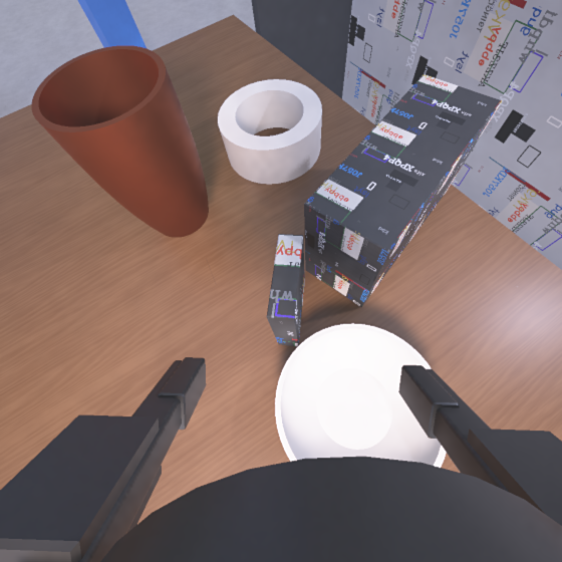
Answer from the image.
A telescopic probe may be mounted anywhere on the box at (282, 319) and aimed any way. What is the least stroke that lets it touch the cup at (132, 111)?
4.1 in

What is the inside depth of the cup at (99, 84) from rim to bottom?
5.4 in

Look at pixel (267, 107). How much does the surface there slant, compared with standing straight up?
0°

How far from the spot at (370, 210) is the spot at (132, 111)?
6.5 in

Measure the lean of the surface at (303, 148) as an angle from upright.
0°

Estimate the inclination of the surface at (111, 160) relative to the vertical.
1°

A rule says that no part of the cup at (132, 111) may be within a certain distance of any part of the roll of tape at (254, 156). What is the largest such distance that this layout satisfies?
1.6 in

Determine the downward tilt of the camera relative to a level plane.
65°

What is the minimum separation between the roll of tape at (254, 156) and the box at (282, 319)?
4.9 in

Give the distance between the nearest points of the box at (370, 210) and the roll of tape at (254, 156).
3.0 in

